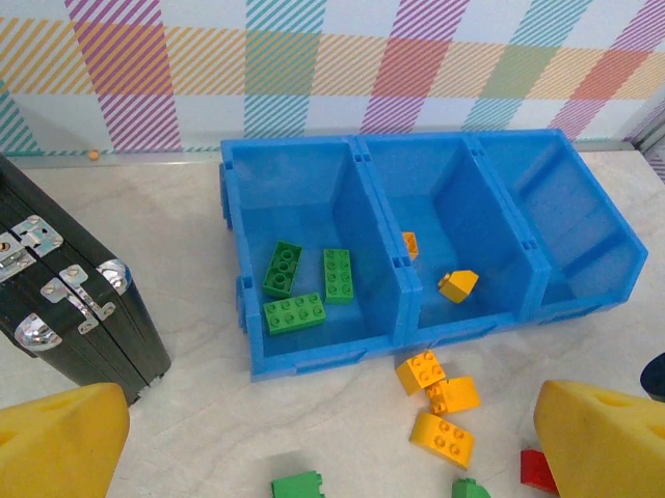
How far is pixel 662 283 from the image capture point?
0.598 metres

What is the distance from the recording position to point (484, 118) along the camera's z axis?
66.4 cm

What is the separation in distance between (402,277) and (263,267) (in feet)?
0.583

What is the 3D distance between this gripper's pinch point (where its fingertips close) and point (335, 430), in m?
0.349

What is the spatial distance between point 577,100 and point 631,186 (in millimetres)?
182

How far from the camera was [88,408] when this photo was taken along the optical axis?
80 mm

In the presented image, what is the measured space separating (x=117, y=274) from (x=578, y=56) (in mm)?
680

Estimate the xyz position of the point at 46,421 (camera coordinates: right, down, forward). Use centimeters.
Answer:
(-4.9, 3.0, 7.1)

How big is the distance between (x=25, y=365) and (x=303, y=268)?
0.296 m

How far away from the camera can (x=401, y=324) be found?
0.396 m

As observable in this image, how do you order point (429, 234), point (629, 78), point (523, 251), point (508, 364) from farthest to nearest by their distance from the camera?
1. point (629, 78)
2. point (429, 234)
3. point (508, 364)
4. point (523, 251)

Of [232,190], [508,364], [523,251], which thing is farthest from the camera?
[508,364]

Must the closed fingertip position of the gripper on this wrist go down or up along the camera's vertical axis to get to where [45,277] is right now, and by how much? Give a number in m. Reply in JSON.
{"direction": "up", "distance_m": 0.020}

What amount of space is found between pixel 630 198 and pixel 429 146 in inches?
16.95

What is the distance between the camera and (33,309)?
0.691ft

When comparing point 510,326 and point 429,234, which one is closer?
point 510,326

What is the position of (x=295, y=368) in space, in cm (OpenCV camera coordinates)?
(-3.0, 11.2, 38.7)

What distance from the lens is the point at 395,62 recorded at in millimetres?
536

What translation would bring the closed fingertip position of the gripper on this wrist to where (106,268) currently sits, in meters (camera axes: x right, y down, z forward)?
(-0.126, -0.025, 0.138)

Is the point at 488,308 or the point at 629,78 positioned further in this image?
the point at 629,78

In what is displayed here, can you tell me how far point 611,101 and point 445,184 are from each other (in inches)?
15.71

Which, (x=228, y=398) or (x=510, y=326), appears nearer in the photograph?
(x=228, y=398)

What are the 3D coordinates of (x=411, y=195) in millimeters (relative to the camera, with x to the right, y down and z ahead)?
(122, -79, 584)

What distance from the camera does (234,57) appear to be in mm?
479

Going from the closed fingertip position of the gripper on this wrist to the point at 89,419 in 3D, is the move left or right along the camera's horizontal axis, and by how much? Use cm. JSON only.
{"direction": "left", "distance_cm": 4.8}

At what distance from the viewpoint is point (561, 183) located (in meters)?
0.556

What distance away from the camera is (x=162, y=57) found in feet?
1.511
